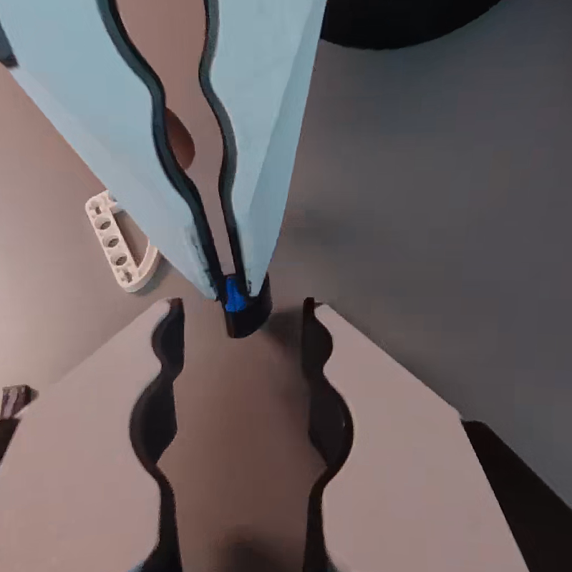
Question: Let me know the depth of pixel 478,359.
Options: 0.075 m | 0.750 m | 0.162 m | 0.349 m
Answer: 0.162 m

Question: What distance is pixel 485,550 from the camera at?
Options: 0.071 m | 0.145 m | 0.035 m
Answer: 0.071 m

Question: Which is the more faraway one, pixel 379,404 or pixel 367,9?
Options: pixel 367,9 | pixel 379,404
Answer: pixel 367,9

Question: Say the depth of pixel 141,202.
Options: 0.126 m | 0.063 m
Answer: 0.126 m

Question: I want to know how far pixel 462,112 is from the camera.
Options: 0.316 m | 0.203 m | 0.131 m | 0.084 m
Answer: 0.203 m

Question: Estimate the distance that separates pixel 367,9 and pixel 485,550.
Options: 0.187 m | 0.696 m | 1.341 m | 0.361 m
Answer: 0.187 m

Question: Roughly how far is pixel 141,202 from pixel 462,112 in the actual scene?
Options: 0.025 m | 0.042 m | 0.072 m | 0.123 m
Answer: 0.123 m

